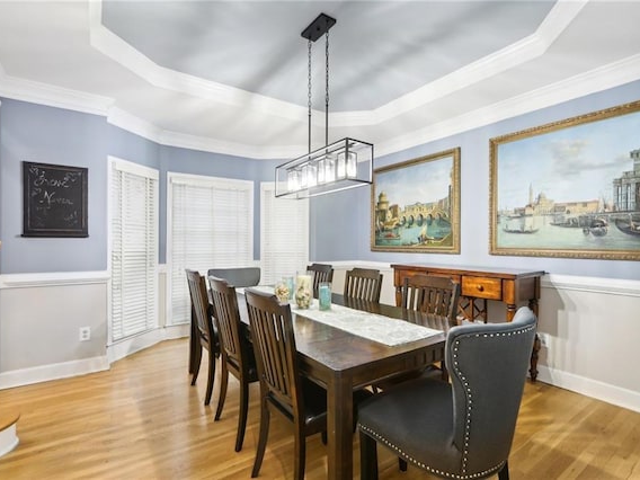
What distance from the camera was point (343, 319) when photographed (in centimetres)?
235

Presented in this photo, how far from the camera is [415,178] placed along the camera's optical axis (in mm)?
4442

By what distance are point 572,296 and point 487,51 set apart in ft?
7.03

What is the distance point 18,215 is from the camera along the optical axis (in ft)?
10.7

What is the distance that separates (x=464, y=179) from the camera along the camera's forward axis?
387 cm

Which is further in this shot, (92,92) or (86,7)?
(92,92)

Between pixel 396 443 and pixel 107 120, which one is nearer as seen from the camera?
pixel 396 443

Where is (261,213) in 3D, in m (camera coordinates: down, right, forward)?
(-0.38, -0.82, 5.21)

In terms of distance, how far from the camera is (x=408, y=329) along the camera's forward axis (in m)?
2.06

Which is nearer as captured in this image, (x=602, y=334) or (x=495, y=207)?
(x=602, y=334)

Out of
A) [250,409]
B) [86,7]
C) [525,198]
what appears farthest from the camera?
[525,198]

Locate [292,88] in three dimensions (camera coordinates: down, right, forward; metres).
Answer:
(-1.51, -0.27, 3.60)

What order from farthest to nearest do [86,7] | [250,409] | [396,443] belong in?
[250,409] > [86,7] > [396,443]

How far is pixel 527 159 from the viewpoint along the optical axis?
3.29m

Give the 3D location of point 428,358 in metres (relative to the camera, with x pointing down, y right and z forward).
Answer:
(0.60, 0.55, 1.80)

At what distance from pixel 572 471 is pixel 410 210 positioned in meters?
3.07

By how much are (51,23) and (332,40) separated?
1.88 m

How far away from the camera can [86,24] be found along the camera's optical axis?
2438 mm

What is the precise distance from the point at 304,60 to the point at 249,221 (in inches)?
102

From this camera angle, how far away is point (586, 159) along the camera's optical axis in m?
2.90

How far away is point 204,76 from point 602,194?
3.58 m

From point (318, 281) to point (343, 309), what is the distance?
1133 mm

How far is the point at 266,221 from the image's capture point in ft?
17.2
